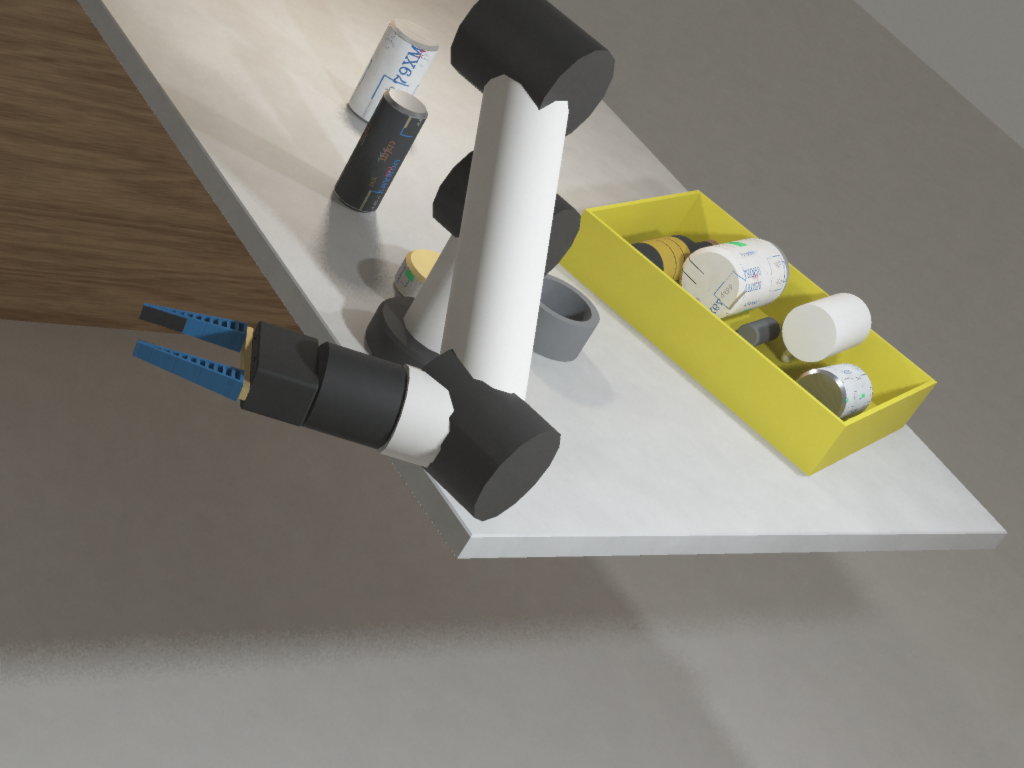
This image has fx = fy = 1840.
the surface at <354, 86> compared to the surface at <380, 533>, nearer: surface at <354, 86>
camera-nearest of the surface at <180, 369> and the can at <839, 388>: surface at <180, 369>
depth to the mug at <825, 327> (metres): 2.19
estimated 3D distance, the mug at <825, 327> to the can at <839, 388> (metres): 0.12
estimated 3D distance, the surface at <792, 419> to the surface at <180, 369> (metres): 0.88
